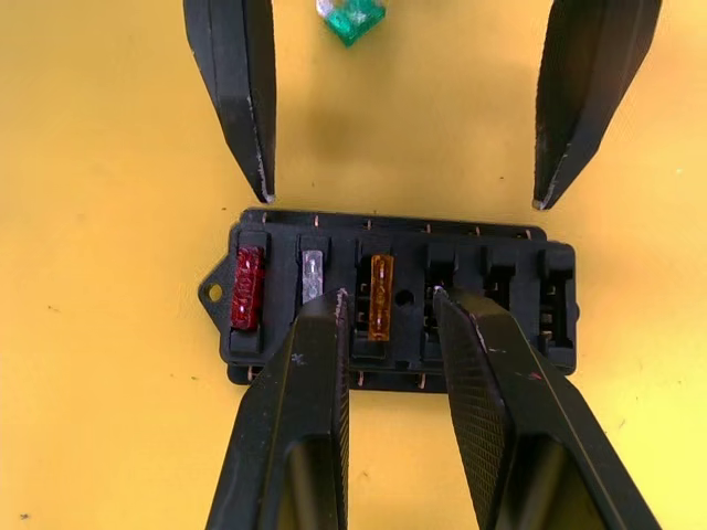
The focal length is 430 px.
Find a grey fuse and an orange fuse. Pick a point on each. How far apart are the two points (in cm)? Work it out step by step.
Grey fuse: pixel (314, 276), depth ≈ 10.6 cm
Orange fuse: pixel (381, 295), depth ≈ 10.6 cm
Gap across the image ≈ 1.7 cm
Depth gap = 10.6 − 10.6 = 0.0 cm
Distance = √(gap across the image² + depth gap²) = √(1.7² + 0.0²) = 1.7 cm
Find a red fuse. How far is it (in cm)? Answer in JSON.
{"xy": [246, 287], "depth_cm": 10.2}
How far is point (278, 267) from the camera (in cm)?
10.7
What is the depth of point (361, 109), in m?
0.140
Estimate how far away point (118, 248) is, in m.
0.126
